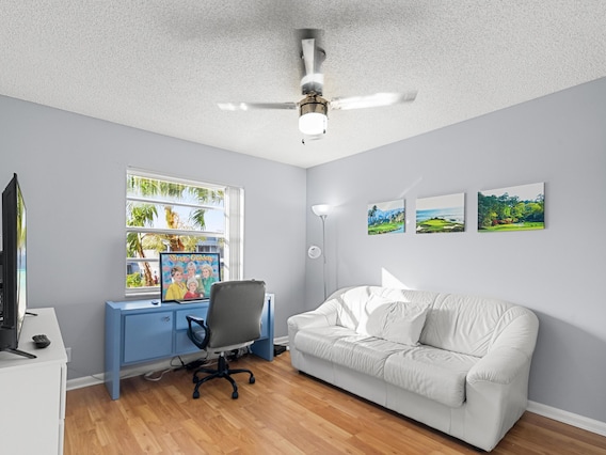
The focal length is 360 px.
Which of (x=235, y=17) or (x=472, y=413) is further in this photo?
(x=472, y=413)

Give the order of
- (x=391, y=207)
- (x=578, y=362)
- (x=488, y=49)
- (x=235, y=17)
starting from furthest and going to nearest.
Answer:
(x=391, y=207), (x=578, y=362), (x=488, y=49), (x=235, y=17)

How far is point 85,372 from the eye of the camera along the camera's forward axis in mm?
3171

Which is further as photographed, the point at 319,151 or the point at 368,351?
the point at 319,151

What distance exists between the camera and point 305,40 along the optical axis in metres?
1.99

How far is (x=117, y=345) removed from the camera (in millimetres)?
2951

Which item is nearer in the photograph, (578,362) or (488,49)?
(488,49)

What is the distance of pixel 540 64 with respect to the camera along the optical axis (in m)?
2.43

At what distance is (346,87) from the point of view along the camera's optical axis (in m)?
2.69

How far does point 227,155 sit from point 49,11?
2550 mm

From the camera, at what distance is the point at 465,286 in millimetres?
3380

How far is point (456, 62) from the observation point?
93.5 inches

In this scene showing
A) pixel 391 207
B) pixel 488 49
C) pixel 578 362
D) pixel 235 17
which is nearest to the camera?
pixel 235 17

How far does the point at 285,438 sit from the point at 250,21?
2610 mm

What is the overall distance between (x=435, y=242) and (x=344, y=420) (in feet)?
6.22

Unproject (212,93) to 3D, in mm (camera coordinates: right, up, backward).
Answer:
(-717, 1060, -2788)

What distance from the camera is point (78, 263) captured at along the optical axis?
3170 mm

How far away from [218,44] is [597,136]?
2.76m

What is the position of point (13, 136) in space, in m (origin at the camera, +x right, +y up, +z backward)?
(-2.42, 0.76, -2.88)

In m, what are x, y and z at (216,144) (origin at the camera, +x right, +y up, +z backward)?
(-1.02, 0.97, -4.11)

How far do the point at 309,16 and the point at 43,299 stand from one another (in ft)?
9.98

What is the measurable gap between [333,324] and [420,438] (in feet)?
5.14

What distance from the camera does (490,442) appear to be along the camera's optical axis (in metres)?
2.27
